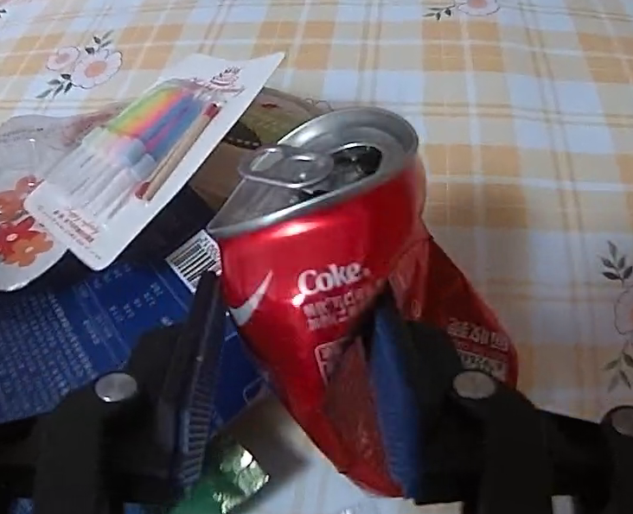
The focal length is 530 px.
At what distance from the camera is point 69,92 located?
313mm

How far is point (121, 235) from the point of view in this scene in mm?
170

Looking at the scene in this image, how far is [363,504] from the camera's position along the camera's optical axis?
0.18 metres

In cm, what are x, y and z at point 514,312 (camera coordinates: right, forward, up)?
(8.3, 21.3, -2.5)

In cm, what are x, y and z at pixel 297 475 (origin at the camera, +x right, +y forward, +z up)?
(-0.6, 19.1, -8.4)

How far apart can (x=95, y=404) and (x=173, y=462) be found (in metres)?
0.01

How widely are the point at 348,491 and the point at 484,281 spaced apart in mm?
103

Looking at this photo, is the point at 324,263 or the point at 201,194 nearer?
the point at 324,263

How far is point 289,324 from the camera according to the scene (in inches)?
4.25

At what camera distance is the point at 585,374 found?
19.5 cm

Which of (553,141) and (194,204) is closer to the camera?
(194,204)

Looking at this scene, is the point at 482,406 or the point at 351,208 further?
the point at 351,208

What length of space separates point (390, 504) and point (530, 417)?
0.410ft

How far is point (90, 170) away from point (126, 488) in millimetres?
147

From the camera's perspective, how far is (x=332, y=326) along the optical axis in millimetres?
107

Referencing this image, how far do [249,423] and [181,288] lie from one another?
6.4 centimetres

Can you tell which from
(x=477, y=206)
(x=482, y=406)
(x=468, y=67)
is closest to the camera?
(x=482, y=406)

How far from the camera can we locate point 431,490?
0.237ft

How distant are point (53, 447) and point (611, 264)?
8.98 inches

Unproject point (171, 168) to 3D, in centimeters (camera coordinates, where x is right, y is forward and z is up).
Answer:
(-5.1, 18.2, 3.0)

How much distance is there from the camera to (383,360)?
9.9 centimetres

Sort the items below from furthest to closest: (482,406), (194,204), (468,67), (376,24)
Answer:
(376,24), (468,67), (194,204), (482,406)

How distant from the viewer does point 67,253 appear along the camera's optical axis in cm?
18.7
